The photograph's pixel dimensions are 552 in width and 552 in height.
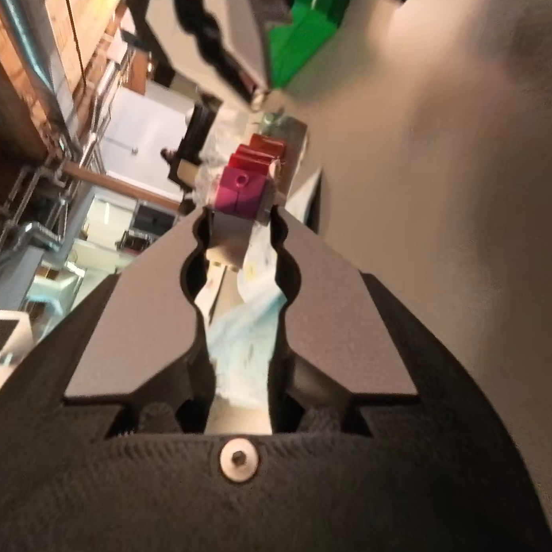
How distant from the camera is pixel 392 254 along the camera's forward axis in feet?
0.718

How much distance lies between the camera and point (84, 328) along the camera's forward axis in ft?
0.243

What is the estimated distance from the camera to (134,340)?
0.239 ft

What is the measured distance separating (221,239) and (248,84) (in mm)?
99

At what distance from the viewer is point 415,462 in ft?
0.187

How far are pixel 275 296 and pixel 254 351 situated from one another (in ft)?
0.207

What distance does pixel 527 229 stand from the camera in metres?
0.148

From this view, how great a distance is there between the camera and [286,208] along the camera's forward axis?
15.91 inches

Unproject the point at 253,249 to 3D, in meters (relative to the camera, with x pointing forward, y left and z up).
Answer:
(0.437, 0.033, 0.040)

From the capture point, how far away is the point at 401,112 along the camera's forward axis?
25.1 centimetres

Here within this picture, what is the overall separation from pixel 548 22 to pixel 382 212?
12.5 centimetres

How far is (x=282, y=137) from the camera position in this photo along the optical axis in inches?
6.27

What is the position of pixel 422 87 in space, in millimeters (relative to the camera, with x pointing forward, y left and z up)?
(235, -107, 141)

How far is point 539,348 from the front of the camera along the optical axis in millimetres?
135

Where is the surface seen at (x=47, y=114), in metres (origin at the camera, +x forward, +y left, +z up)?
(3.795, 3.089, 2.195)
